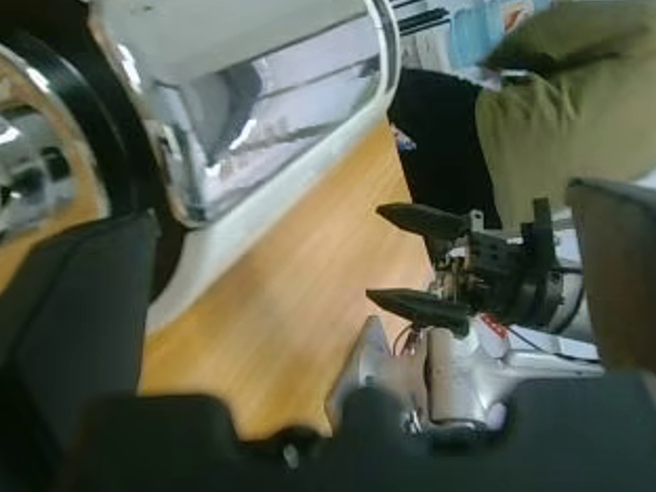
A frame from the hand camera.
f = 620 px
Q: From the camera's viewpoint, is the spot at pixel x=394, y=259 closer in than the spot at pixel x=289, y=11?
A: No.
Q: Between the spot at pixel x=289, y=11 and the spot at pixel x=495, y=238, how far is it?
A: Roughly 0.333 meters.
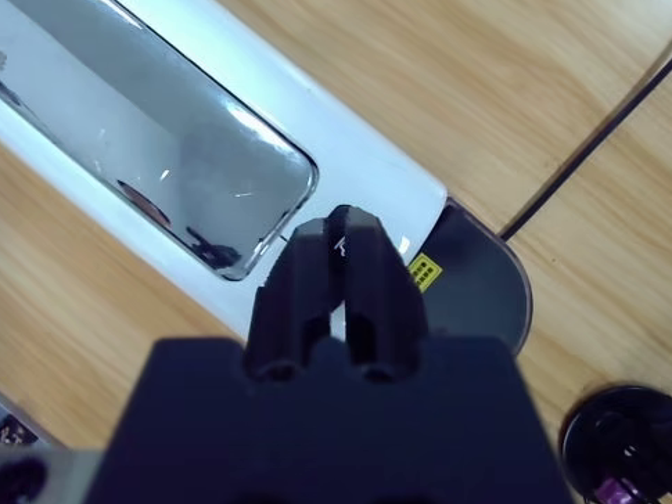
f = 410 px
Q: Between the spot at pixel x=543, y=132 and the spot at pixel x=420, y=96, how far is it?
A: Roughly 0.104 meters.
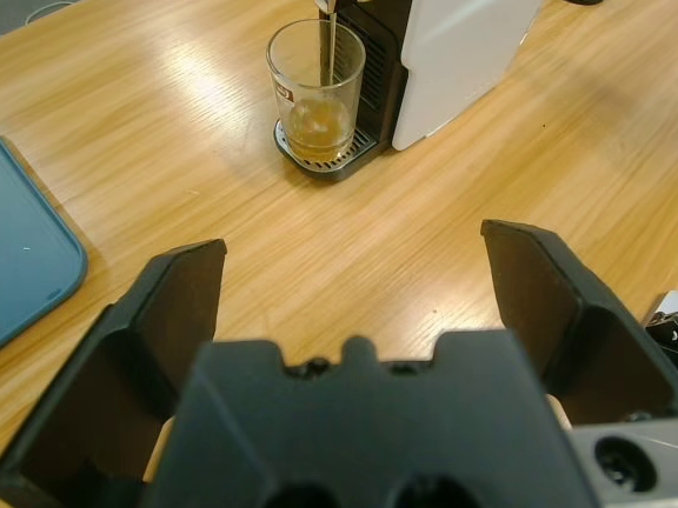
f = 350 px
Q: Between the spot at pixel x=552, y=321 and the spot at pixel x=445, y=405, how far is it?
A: Roughly 0.050 meters.
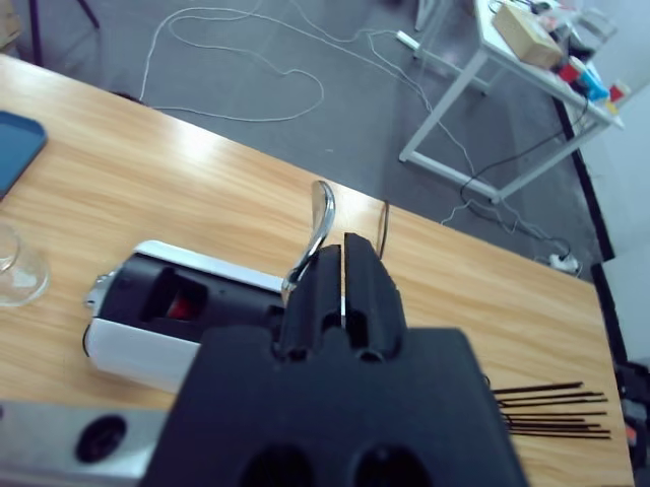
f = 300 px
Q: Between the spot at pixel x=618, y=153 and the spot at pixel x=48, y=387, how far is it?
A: Roughly 3.321 meters.
